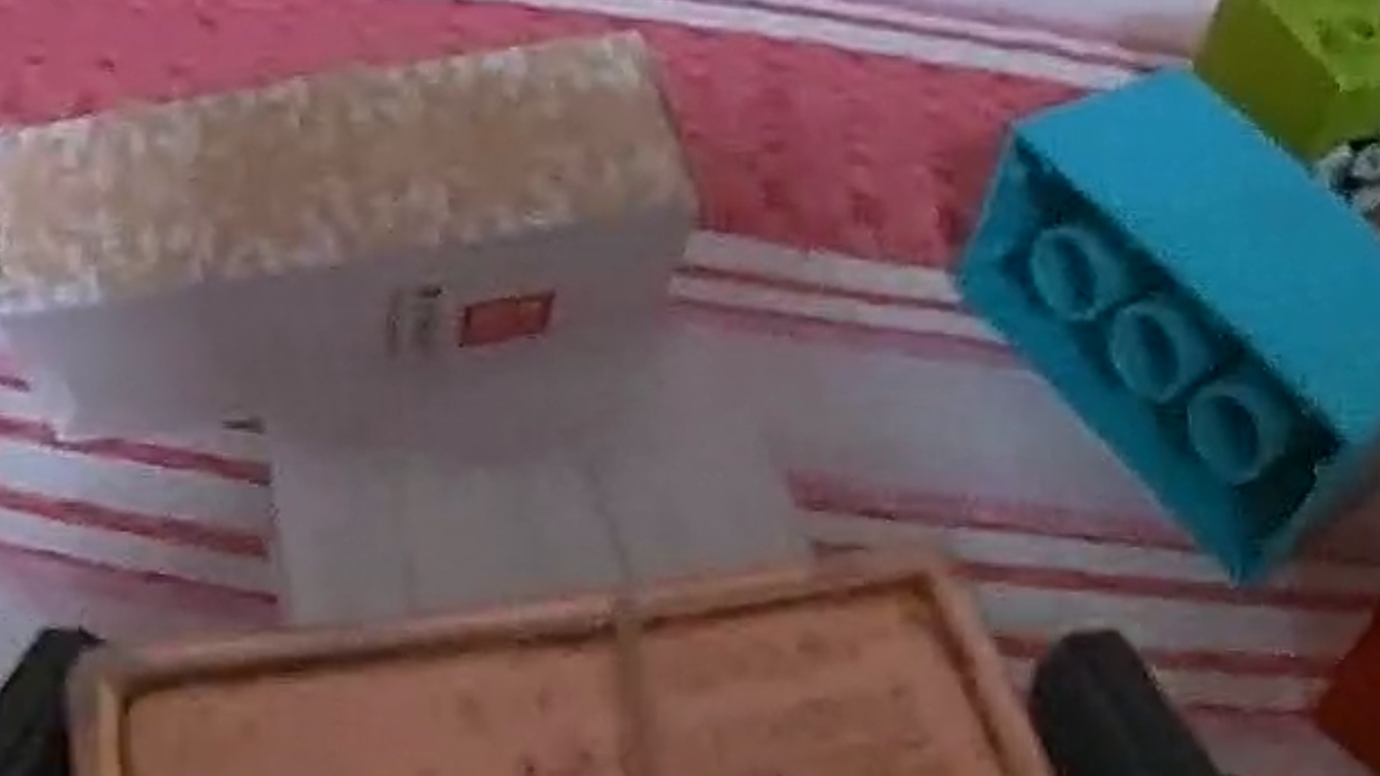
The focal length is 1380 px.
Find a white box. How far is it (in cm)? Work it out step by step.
Position in the image: (274, 247)
Endpoints: (311, 77), (367, 381)
Size in pixels = sqrt((367 - 311)^2 + (381 - 77)^2) = 309 px
True size: about 3.4 cm
Depth = focal length * true size / size in pixels = 1380 * 3.4 / 309 = 15.2 cm
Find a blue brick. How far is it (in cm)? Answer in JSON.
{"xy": [1221, 319], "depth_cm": 15.2}
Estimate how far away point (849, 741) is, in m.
0.100
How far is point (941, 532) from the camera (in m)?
0.165
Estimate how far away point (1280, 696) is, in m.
0.149
